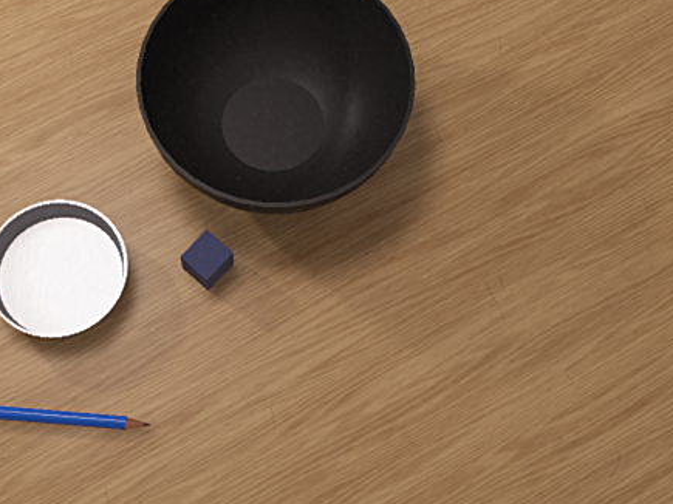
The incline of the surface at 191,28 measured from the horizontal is 65°.
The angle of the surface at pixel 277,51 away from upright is 52°.
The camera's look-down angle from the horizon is 72°.
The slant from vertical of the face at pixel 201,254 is 90°.
